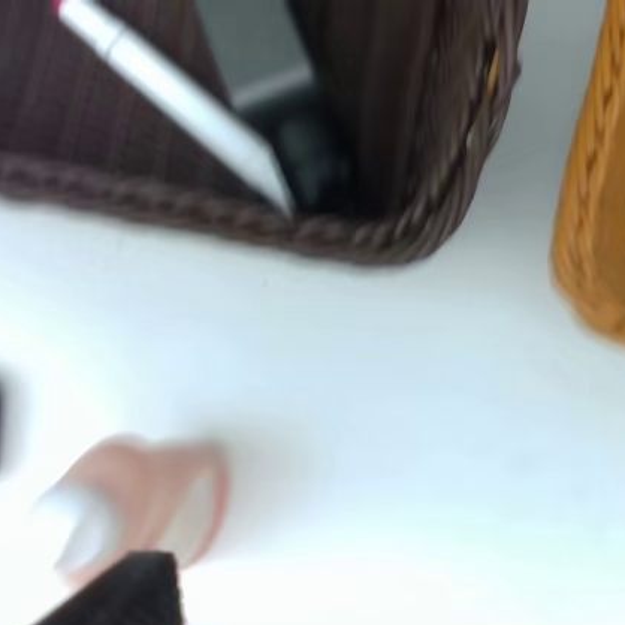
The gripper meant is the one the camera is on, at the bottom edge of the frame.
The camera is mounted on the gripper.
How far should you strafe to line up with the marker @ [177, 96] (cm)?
About 11.8 centimeters left, I think.
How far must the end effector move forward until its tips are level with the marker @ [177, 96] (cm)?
Around 29.8 centimeters to go.
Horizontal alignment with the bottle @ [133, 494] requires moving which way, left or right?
Left, that's it.
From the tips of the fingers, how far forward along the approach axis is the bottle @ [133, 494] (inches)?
Something like 6.2 inches.
